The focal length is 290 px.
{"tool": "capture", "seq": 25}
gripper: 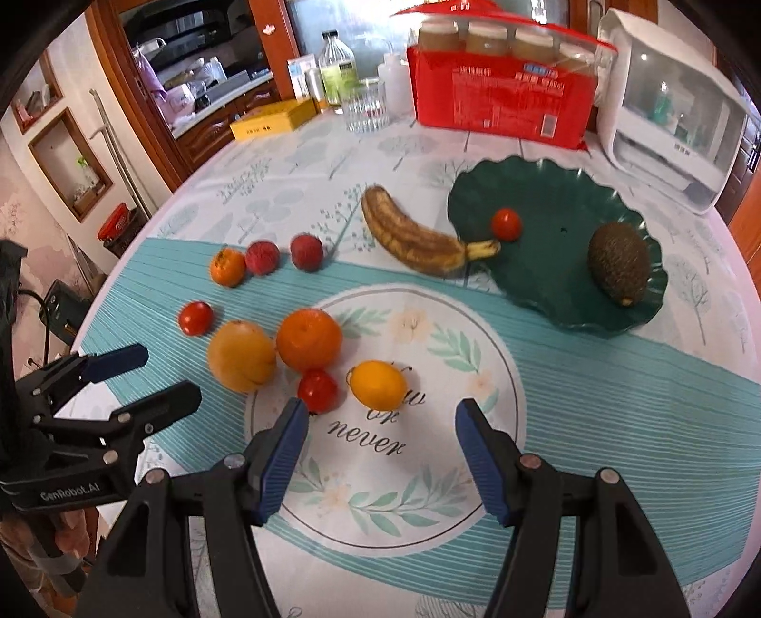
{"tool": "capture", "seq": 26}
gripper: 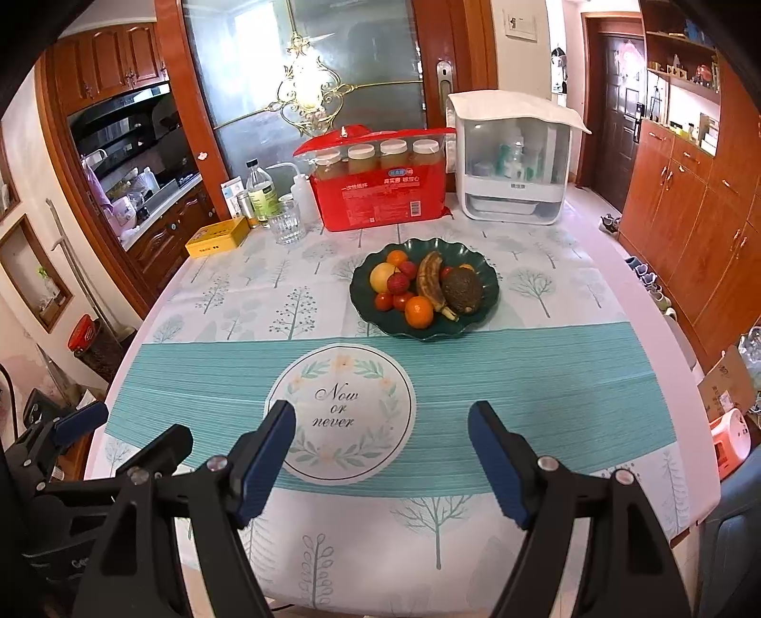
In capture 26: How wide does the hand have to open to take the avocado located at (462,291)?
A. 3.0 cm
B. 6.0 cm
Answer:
B. 6.0 cm
